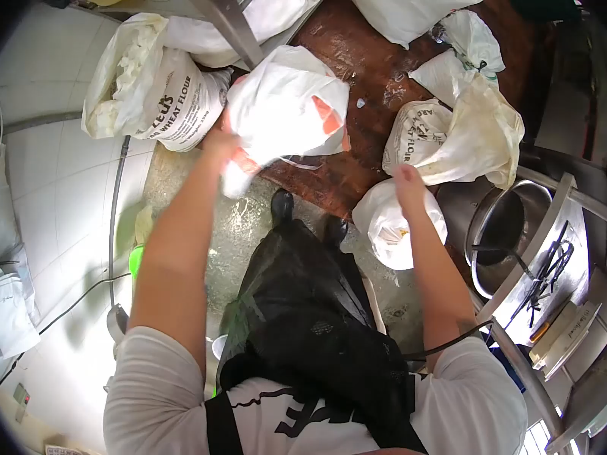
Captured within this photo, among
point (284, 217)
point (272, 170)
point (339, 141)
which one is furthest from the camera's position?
point (284, 217)

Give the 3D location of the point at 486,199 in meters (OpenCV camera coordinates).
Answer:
(0.679, -0.109, 0.669)

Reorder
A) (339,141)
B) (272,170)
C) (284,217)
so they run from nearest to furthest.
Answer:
(339,141), (272,170), (284,217)

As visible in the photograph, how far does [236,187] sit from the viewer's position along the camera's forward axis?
1.714ft

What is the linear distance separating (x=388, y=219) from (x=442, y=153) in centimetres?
26.3

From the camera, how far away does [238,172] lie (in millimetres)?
513

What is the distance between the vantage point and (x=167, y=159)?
1026mm

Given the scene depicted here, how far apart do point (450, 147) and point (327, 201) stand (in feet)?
1.810

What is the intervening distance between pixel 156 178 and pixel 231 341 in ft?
3.338

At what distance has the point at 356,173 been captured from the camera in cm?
96.2

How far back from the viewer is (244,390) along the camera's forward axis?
0.653ft

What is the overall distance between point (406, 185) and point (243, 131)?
40.9 centimetres

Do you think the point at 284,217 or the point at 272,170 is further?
the point at 284,217

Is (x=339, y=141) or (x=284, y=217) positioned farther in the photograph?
(x=284, y=217)

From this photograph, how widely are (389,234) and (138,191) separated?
1.228 metres

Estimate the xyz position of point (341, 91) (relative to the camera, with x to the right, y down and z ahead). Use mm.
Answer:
(101, -373, 553)

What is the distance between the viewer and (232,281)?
1.337m

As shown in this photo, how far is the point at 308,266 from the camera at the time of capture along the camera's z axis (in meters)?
0.606

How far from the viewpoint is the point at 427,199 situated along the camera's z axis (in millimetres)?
691

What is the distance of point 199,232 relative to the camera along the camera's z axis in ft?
1.003

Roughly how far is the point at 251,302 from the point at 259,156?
36.7cm

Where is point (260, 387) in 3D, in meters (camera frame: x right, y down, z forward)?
(-0.048, 0.170, 0.203)

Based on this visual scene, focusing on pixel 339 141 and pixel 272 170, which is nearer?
pixel 339 141
